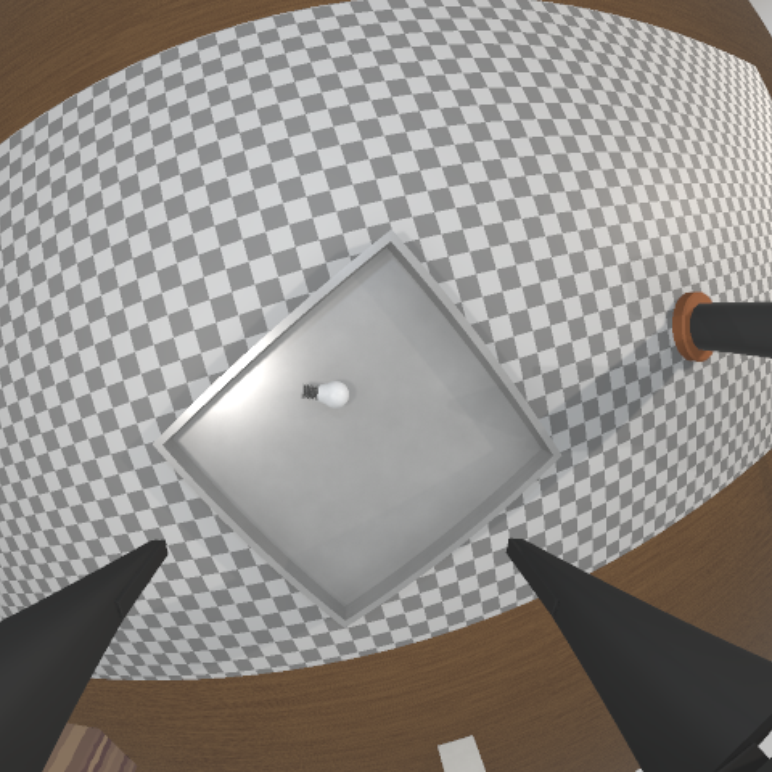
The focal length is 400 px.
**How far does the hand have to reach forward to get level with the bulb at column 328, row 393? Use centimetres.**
24.0 centimetres

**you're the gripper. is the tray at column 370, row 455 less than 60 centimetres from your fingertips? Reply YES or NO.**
YES

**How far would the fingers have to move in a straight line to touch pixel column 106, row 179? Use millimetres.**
428 millimetres

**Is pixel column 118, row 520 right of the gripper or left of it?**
left

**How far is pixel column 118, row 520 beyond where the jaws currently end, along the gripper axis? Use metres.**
0.258 metres

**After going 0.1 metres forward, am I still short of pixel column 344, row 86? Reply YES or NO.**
YES

